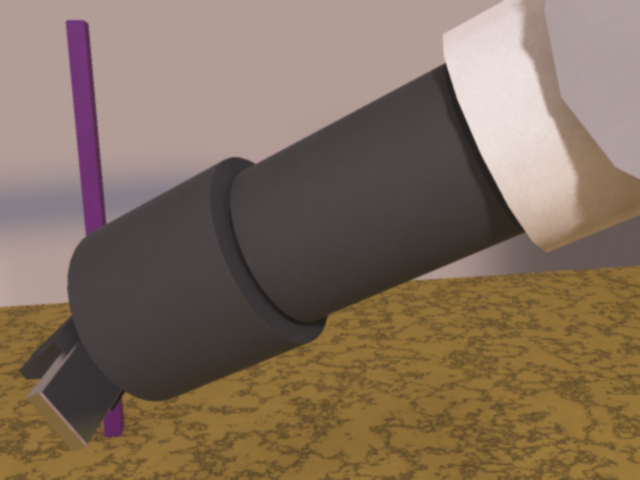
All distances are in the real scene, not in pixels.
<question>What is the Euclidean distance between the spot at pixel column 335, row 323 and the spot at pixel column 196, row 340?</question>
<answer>About 136.7 inches apart.</answer>
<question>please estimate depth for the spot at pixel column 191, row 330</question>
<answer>8.6 inches from the camera.</answer>
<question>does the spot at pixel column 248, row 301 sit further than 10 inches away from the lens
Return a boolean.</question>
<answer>false</answer>
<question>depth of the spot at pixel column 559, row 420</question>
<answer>That's 99.6 inches.</answer>
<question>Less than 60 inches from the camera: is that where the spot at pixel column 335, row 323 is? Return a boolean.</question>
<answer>false</answer>
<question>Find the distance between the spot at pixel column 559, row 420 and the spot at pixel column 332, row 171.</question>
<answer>Estimated: 99.7 inches.</answer>
